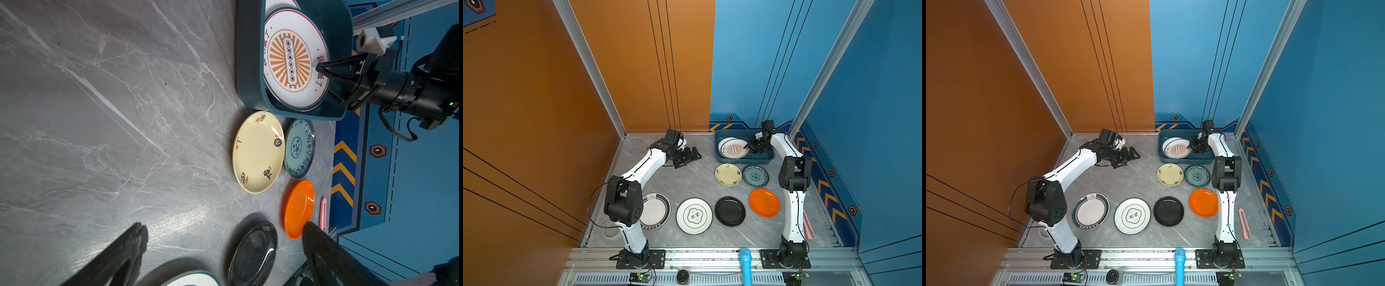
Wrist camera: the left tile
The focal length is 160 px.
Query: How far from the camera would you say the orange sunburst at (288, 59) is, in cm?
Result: Close to 32.1 cm.
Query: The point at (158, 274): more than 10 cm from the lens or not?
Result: yes
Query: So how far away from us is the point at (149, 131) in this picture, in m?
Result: Maybe 0.204 m.
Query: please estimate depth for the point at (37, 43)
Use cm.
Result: It's about 14.3 cm away.
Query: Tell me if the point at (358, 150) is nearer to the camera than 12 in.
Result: no
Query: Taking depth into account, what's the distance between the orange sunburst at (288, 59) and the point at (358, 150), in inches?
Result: That's roughly 20.0 in.
